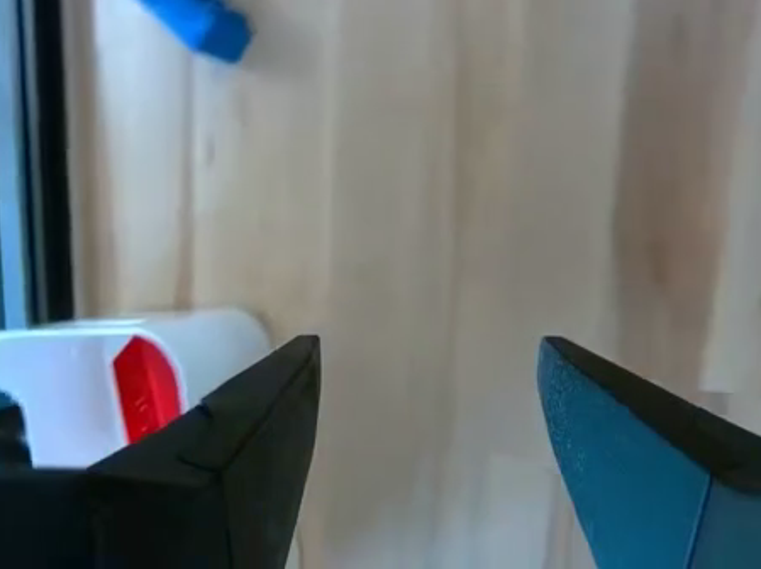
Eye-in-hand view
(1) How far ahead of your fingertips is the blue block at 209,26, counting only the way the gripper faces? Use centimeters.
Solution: Approximately 18.6 cm
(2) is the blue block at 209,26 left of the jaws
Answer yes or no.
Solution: Yes
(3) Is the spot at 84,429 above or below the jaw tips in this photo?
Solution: Below
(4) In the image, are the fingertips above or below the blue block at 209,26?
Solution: Below
